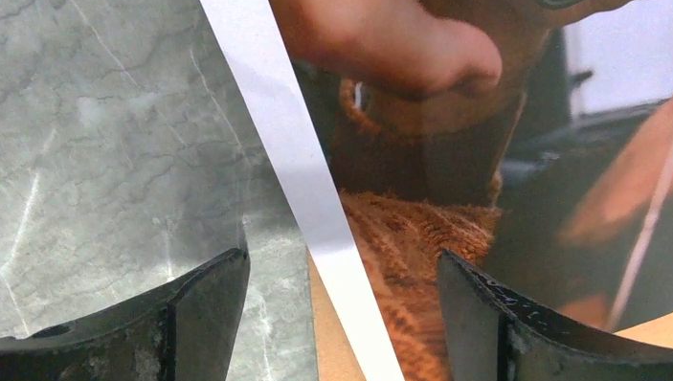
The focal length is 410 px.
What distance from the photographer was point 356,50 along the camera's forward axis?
0.122 metres

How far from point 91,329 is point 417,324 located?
0.133 meters

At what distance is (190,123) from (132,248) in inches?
2.01

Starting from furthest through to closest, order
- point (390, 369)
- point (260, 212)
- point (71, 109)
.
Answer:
1. point (390, 369)
2. point (260, 212)
3. point (71, 109)

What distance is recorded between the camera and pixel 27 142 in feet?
0.409

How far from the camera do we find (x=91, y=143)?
127 mm

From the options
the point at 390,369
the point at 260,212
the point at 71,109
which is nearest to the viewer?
the point at 71,109

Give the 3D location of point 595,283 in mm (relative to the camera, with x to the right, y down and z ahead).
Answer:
(120, 43, 183)

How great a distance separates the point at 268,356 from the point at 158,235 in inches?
2.90

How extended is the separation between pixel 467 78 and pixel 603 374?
102 mm

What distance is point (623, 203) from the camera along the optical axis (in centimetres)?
16.3

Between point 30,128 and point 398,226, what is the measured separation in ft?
0.391

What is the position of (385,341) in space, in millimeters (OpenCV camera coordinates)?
(21, 66, 177)

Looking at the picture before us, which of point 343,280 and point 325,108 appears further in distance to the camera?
point 343,280

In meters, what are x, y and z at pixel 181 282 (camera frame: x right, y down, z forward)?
(-0.039, 0.024, 0.106)

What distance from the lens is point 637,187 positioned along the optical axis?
0.524 ft

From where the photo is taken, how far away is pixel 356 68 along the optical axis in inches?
4.91

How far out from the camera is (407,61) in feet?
0.412

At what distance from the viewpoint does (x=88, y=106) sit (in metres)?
0.122

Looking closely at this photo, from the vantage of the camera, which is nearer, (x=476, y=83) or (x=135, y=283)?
(x=476, y=83)

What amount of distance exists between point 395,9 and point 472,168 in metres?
0.060

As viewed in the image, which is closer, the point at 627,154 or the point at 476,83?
the point at 476,83

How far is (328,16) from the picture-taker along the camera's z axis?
0.385ft
